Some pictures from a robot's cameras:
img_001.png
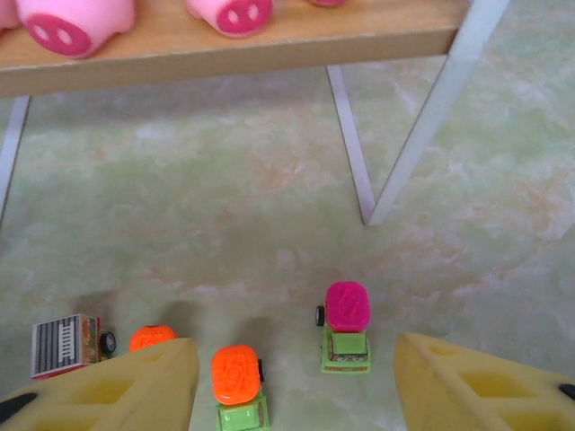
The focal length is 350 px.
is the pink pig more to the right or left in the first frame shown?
Left.
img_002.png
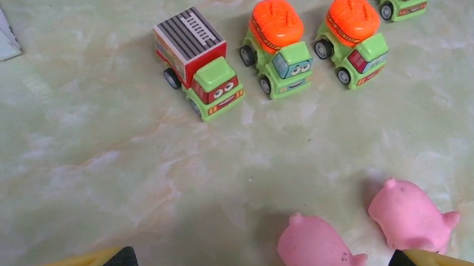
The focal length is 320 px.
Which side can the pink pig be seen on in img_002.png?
Right.
